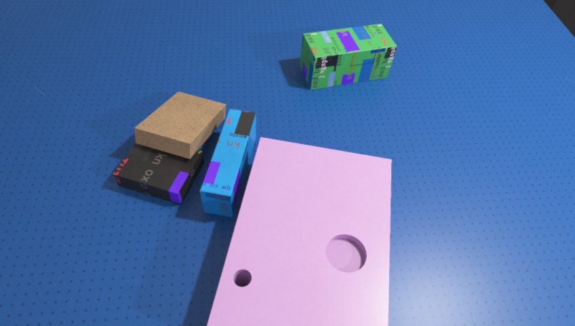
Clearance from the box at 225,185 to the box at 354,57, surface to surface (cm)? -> 11cm
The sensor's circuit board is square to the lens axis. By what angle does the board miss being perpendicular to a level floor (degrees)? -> 53°
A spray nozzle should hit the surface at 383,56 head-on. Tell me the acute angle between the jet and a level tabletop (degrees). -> 0°
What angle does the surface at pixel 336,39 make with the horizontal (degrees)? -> 0°
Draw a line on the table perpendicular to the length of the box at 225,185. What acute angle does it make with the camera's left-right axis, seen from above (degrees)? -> 5°
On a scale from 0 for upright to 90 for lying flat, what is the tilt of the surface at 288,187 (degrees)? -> 90°
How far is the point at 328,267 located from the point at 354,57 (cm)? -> 28cm
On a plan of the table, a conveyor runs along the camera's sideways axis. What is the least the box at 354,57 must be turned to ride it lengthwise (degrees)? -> 16°
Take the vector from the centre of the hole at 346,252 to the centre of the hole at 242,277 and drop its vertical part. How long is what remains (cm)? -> 9cm
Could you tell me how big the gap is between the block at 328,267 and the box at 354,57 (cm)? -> 13cm
